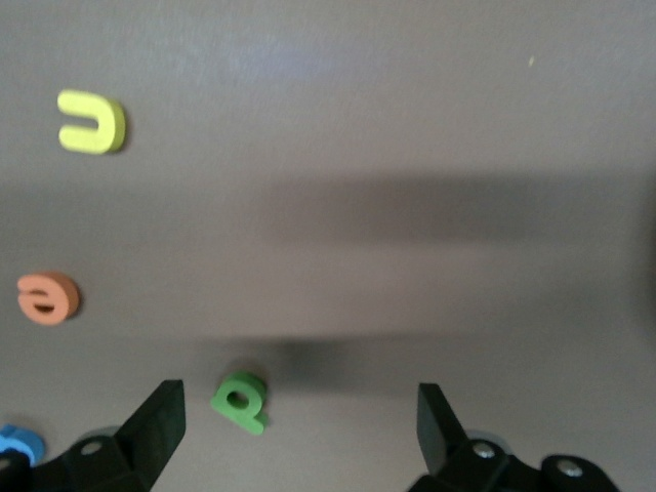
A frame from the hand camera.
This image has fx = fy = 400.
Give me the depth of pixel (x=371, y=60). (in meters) 0.161 meters
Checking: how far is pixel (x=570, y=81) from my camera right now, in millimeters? 159 millimeters
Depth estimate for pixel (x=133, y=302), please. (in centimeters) 19.7 centimeters
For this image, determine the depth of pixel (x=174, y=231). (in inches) 7.3 inches
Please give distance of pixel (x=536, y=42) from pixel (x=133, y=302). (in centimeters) 21.5 centimeters
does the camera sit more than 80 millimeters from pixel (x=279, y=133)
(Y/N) Y
